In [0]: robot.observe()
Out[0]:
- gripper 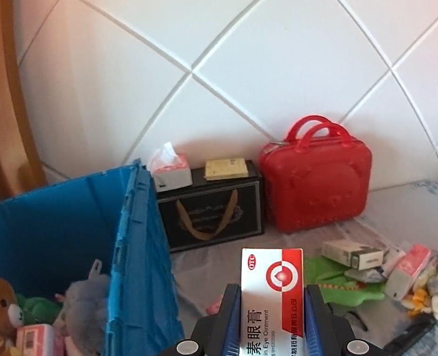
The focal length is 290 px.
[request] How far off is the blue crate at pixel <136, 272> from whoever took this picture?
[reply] 295 mm.
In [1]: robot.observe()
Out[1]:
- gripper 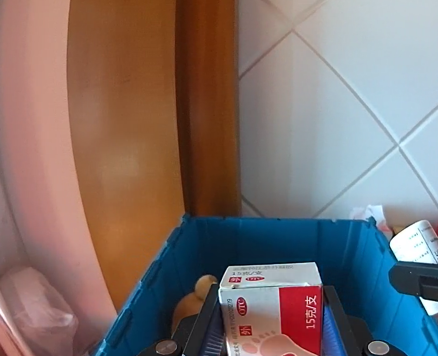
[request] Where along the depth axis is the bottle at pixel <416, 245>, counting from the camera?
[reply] 119 mm.
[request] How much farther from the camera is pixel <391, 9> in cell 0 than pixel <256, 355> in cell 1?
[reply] 547 mm.
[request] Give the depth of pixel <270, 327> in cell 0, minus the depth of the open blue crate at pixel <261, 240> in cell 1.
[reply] -491 mm.
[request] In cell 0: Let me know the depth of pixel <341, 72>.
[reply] 724 mm.
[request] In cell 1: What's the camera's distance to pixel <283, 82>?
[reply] 684 mm.
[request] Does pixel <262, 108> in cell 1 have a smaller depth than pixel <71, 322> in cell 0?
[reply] No.
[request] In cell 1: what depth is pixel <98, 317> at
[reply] 1078 mm.
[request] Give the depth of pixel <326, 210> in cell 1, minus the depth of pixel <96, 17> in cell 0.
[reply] 180 mm.
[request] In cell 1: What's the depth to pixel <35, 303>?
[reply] 815 mm.
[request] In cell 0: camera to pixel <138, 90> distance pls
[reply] 674 mm.
